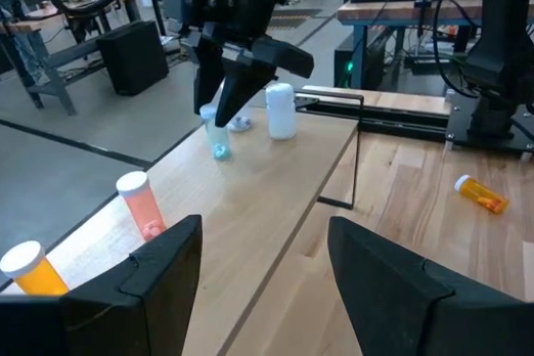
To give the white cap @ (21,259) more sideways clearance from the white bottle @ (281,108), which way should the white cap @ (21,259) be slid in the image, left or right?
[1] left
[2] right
[1]
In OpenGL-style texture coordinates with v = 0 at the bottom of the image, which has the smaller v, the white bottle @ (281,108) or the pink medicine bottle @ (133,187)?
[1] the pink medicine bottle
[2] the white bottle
[1]
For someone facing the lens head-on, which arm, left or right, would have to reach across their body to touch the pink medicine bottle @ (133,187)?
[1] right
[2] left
[2]
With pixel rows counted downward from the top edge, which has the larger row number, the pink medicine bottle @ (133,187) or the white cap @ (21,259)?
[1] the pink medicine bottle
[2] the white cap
[2]
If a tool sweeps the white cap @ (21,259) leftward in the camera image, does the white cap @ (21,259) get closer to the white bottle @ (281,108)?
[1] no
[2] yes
[1]
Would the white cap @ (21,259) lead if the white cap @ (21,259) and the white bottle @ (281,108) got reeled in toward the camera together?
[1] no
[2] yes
[2]
